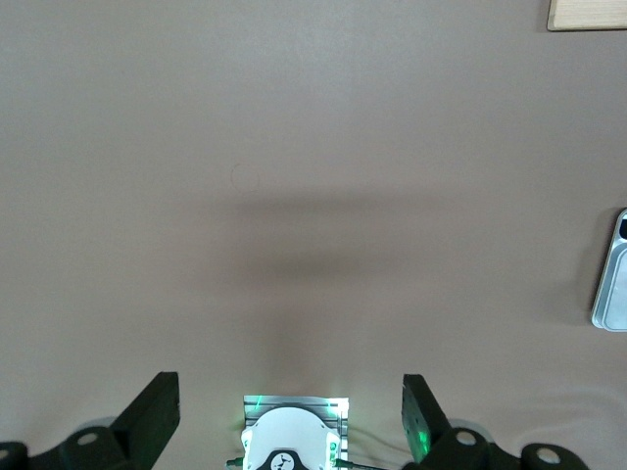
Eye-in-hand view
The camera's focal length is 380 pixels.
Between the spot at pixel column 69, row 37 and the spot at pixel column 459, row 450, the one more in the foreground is the spot at pixel column 459, row 450.
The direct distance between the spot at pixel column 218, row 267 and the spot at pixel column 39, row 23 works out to 413 mm.
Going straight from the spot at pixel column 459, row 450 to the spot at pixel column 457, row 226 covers 522 mm.
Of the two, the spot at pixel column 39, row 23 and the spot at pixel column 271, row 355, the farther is the spot at pixel column 271, row 355.
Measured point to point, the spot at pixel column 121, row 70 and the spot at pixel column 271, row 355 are 503 mm apart.
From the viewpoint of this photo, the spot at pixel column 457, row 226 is 583 mm away.
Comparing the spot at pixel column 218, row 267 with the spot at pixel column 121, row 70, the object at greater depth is the spot at pixel column 218, row 267.
